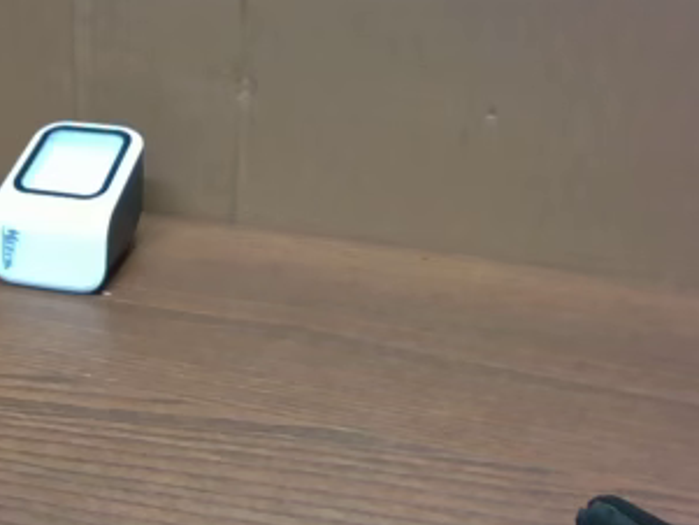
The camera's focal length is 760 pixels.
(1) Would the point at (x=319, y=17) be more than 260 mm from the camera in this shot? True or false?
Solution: true
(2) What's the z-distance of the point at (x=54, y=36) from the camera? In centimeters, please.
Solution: 59.9 cm
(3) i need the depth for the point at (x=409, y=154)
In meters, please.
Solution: 0.604 m
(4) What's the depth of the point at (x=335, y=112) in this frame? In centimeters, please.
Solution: 59.7 cm
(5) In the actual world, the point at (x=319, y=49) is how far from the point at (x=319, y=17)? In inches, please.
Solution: 0.9 in
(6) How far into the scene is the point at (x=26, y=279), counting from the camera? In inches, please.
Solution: 19.7 in
